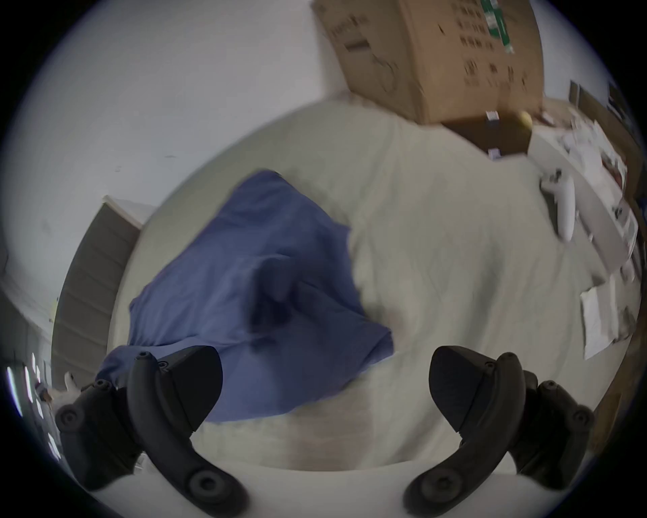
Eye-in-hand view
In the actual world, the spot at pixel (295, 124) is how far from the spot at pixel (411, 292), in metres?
They're about 0.65 m apart.
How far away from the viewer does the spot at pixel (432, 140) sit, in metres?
It's about 0.29 m away.
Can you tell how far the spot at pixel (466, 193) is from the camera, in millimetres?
207 mm from the camera.
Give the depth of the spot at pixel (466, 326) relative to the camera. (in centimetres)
Maybe 14 cm.
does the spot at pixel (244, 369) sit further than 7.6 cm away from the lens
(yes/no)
Yes.
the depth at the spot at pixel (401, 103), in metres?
About 0.32 m.
